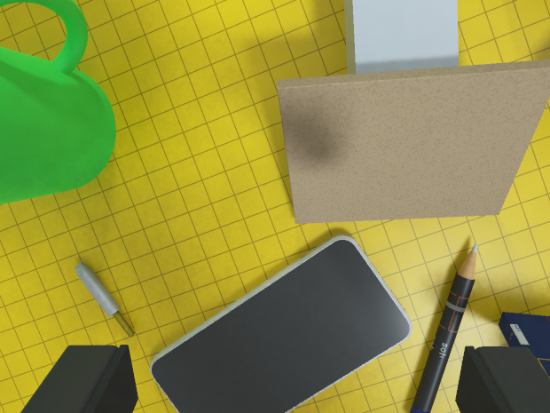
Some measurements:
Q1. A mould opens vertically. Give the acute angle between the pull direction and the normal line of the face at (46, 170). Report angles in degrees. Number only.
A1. 90

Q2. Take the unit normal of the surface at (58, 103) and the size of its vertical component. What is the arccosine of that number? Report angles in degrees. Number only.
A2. 90

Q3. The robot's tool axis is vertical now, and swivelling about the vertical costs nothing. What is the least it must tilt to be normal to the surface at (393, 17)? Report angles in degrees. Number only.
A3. 0

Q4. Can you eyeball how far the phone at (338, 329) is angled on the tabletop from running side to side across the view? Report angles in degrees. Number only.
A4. 36

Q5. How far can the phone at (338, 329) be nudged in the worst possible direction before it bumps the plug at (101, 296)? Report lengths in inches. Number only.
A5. 0.7

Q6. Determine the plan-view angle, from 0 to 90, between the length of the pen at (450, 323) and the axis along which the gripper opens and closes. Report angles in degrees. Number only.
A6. 74

